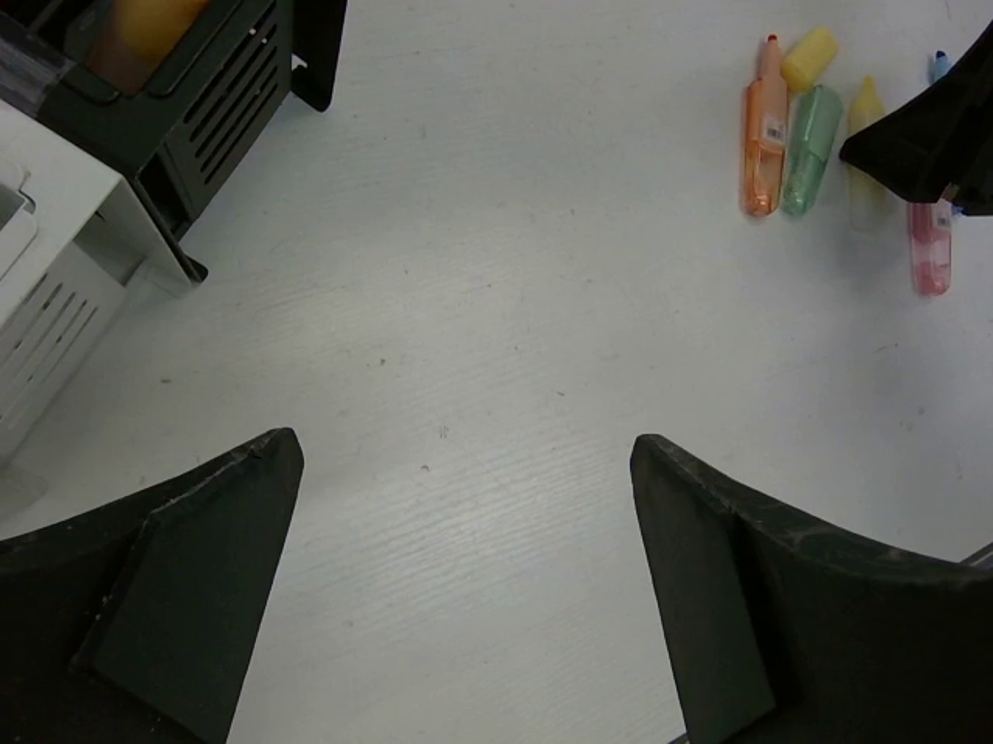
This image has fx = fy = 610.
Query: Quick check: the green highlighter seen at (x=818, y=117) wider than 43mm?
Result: No
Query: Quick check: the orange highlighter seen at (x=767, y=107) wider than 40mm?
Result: No
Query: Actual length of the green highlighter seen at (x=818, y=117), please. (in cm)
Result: 8.5cm
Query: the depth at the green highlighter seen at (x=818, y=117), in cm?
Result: 37.6cm
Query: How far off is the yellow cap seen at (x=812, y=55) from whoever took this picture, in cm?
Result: 37.2cm
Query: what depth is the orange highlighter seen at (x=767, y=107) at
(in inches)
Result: 14.3in
